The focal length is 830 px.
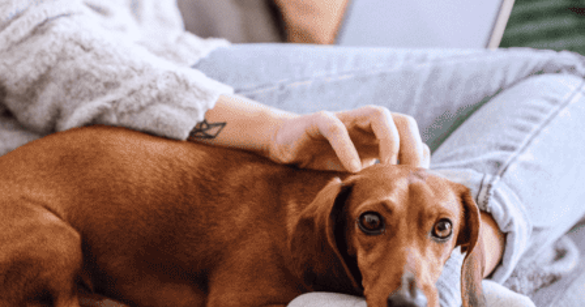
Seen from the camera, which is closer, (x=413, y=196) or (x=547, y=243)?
(x=413, y=196)

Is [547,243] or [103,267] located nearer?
[103,267]

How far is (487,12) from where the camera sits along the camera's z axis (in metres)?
1.63

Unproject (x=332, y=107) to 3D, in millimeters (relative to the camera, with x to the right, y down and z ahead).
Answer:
(52, -63, 1148)

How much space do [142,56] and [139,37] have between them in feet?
0.67

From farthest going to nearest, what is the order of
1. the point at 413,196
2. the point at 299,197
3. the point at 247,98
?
1. the point at 247,98
2. the point at 299,197
3. the point at 413,196

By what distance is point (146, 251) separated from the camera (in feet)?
3.00

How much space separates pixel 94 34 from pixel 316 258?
0.39m

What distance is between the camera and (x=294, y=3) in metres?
2.09

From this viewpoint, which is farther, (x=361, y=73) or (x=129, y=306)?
(x=361, y=73)

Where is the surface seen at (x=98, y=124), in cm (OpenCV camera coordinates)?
(-23, -3, 98)

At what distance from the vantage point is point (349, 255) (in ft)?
2.66

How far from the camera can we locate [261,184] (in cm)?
93

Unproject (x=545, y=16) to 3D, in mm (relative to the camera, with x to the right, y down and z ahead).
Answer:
(613, -339, 2113)

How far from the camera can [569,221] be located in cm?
114

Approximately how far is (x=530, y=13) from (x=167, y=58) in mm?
1224

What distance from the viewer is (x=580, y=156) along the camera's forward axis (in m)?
1.13

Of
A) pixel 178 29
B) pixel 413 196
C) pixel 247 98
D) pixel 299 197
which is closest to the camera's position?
pixel 413 196

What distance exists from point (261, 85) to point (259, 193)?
277mm

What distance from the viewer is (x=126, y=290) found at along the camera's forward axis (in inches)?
36.8

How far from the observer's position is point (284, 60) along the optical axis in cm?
120

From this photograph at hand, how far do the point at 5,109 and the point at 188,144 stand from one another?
0.28m

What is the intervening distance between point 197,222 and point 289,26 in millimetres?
1275
